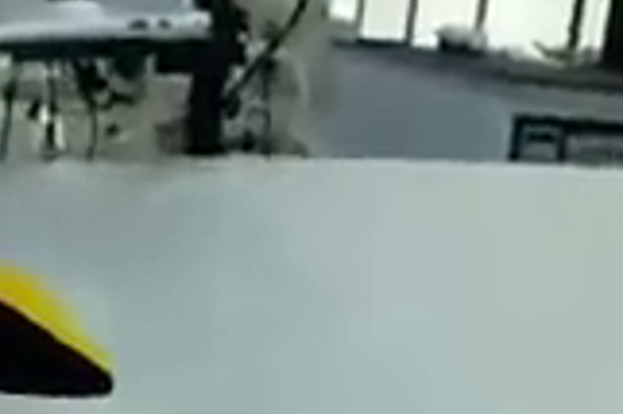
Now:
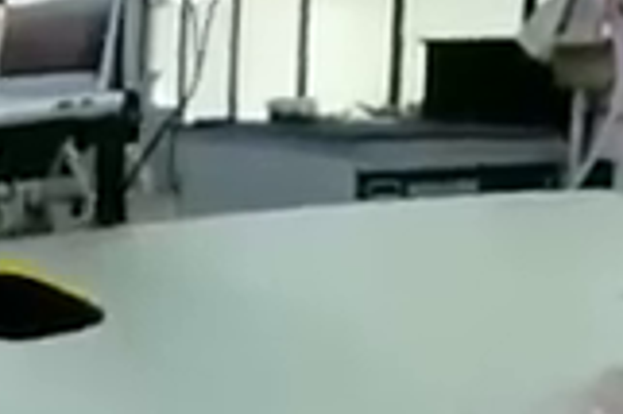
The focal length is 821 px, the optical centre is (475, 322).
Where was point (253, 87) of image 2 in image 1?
[432, 10]
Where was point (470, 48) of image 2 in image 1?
out of view
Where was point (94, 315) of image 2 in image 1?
moved
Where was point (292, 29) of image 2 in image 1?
out of view
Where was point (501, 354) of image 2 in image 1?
out of view
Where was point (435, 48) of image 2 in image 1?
out of view
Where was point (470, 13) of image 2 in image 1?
out of view
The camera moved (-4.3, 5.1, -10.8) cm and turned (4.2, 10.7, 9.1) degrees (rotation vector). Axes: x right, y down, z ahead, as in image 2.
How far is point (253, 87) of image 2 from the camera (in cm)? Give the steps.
Match in image 1: (432, 10)
Lens distortion: too large to triangulate
Depth by eye ≈ 537.7 cm
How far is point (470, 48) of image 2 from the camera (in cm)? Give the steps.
Match in image 1: out of view, so can't triangulate
Depth by eye ≈ 402.6 cm
